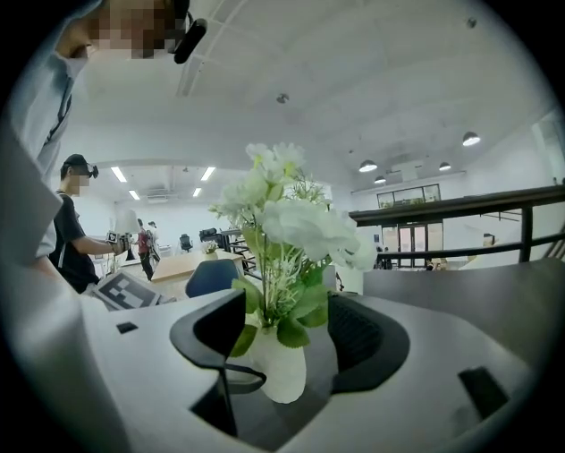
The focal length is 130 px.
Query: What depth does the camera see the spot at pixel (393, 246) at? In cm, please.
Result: 608 centimetres
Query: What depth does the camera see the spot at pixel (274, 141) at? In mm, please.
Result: 2838 millimetres
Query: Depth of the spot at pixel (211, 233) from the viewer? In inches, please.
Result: 116 inches
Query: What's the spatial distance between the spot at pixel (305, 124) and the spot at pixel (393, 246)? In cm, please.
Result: 730 centimetres
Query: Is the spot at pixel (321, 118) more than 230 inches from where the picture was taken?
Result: No
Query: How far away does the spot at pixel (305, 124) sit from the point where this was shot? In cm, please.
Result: 311 centimetres
